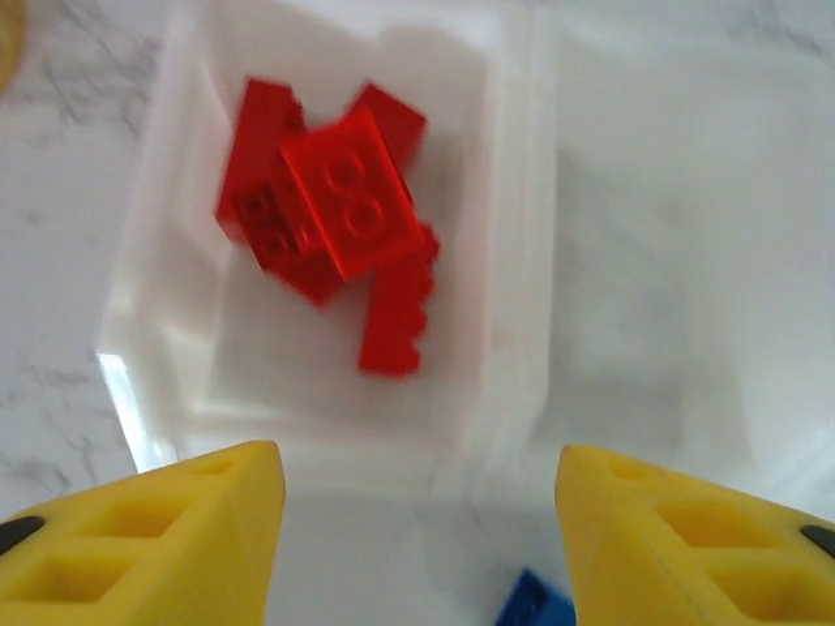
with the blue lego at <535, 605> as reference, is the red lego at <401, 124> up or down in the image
up
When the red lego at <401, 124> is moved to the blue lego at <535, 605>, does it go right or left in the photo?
right
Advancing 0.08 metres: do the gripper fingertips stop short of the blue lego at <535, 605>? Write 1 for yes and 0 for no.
0
